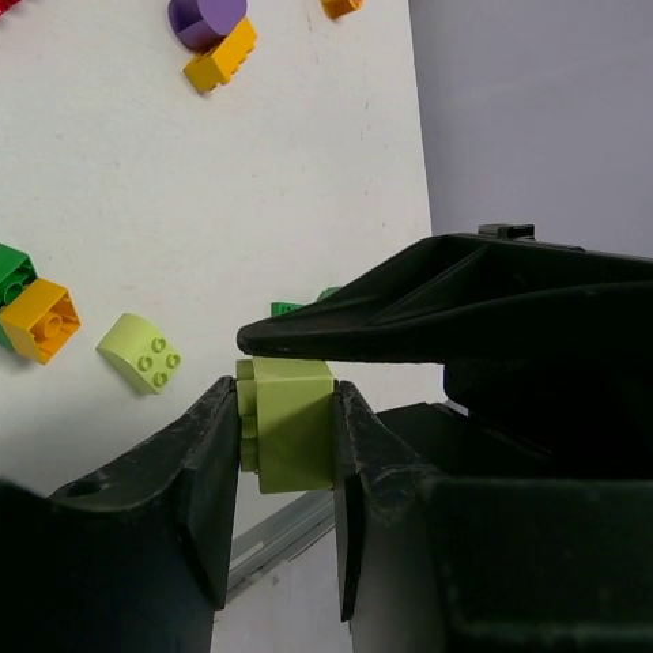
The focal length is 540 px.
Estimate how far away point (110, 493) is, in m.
0.070
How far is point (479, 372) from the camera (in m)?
0.179
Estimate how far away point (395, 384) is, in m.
0.676
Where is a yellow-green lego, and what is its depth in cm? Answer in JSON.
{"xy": [136, 350], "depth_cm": 34.2}
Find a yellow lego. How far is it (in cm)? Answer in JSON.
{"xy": [210, 68], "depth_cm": 39.7}
